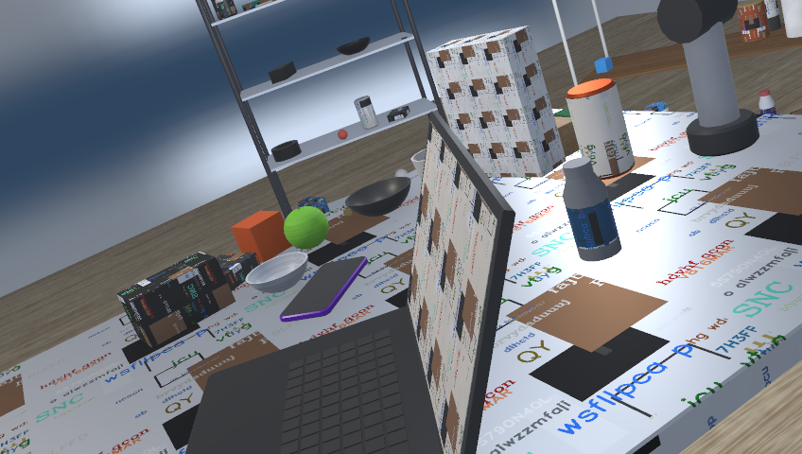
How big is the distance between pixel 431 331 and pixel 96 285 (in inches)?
169.41

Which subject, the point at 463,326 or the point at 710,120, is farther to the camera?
the point at 710,120

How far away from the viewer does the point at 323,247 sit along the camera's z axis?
3.869ft

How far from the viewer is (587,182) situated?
0.813 m

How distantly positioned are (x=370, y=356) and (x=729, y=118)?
55.6cm

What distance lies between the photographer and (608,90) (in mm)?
1007

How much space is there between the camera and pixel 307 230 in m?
1.158

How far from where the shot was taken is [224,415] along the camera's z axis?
2.521 ft

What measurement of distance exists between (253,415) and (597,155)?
22.17 inches

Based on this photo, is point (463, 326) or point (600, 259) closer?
point (463, 326)

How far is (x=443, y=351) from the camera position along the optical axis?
61.9 centimetres

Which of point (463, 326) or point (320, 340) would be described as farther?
point (320, 340)

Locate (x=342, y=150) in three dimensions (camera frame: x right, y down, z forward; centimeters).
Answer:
(-42.4, -55.5, 572.1)

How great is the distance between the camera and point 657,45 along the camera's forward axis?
547.4 centimetres

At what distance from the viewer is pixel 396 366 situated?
0.745 meters

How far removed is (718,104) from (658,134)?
16.7 cm

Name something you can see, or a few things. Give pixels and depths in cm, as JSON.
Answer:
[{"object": "can", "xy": [601, 127], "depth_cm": 101.9}, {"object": "bowl", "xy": [378, 194], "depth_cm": 128.6}]

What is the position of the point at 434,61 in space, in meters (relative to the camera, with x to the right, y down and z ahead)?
(0.051, -0.251, 1.195)
